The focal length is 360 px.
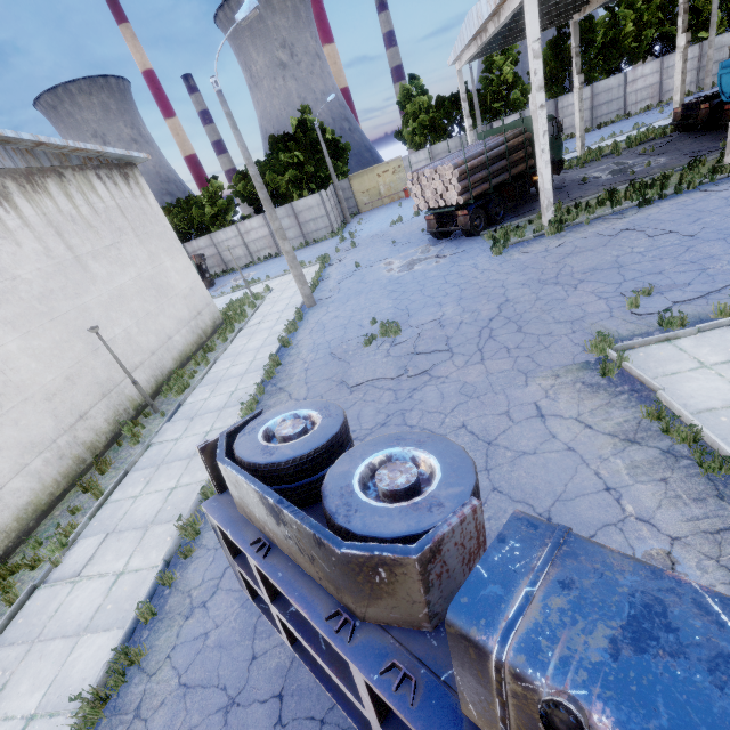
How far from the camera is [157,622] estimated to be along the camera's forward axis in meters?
5.67

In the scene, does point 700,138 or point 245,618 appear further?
point 700,138

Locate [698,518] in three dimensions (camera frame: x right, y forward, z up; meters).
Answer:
(4.05, 4.43, -1.86)

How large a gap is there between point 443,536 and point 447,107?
4453 cm

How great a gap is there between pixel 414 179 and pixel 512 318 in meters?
11.1

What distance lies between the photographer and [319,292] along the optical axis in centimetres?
1856

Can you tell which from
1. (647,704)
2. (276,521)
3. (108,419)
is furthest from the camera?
(108,419)

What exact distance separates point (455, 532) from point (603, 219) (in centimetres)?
1592

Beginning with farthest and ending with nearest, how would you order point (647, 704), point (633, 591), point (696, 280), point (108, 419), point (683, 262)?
point (108, 419)
point (683, 262)
point (696, 280)
point (633, 591)
point (647, 704)

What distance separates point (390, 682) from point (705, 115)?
2929cm

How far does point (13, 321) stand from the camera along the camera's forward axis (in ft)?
31.8

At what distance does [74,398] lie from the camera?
1073 cm

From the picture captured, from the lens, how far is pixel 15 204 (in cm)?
1055

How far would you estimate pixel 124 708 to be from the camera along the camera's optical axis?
4754 mm

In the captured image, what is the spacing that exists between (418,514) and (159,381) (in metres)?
14.2

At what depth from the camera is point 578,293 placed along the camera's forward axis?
9898 millimetres

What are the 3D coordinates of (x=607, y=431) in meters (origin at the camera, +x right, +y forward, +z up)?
(3.91, 5.89, -1.08)

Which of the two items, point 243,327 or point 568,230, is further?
point 243,327

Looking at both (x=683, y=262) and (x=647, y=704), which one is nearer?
(x=647, y=704)

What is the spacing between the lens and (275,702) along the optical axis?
4.27 m

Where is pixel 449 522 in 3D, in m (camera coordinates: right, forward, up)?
(0.55, 2.37, -1.02)

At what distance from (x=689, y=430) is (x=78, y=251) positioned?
16.6 metres

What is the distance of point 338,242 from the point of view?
28.9 metres
